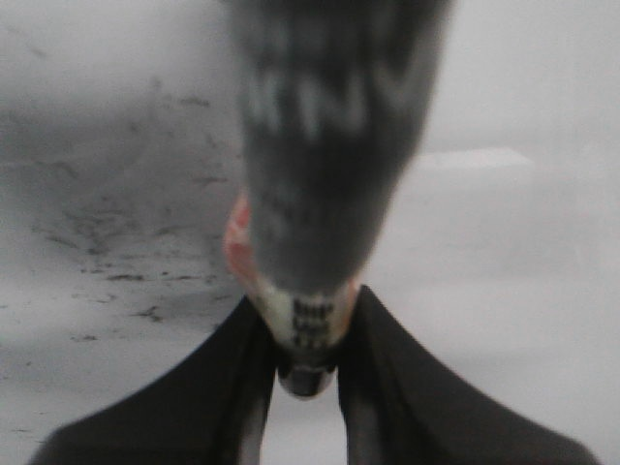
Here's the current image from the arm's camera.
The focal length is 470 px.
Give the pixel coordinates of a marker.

column 325, row 146

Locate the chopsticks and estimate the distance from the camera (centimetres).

I don't see any chopsticks in this image.

